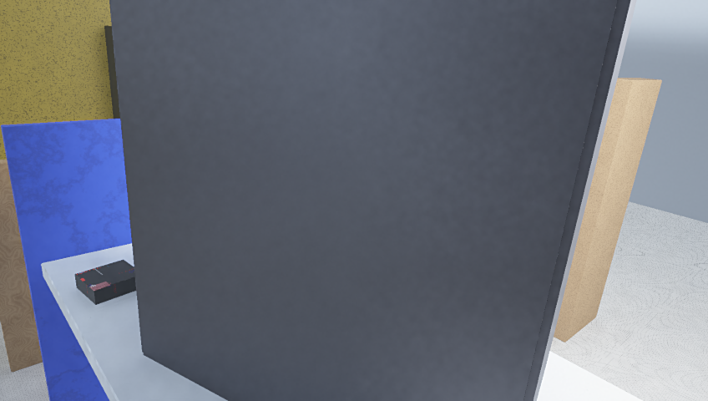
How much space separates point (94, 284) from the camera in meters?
0.784

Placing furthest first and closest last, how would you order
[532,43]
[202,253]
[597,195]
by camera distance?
[597,195] > [202,253] > [532,43]

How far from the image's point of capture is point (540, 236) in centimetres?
35.3

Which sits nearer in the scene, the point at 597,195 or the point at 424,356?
the point at 424,356

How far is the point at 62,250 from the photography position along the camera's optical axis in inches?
40.65

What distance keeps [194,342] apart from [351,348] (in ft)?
0.783

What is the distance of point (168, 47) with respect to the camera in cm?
49.1

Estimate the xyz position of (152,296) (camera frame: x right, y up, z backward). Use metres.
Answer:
(-0.266, -0.127, -0.621)

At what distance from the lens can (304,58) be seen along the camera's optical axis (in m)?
0.414

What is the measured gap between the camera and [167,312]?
0.613 m

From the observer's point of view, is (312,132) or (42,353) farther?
(42,353)

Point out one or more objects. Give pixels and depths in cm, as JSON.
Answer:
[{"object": "box", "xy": [107, 281], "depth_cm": 79.4}]

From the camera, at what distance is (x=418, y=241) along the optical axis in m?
0.405

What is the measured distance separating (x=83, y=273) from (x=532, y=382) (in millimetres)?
748

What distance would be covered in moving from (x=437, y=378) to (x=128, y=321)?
532 mm

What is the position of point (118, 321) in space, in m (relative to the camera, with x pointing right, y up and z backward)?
(-0.369, -0.189, -0.739)

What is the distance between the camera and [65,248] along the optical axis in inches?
40.79

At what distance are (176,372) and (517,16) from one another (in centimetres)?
59.4
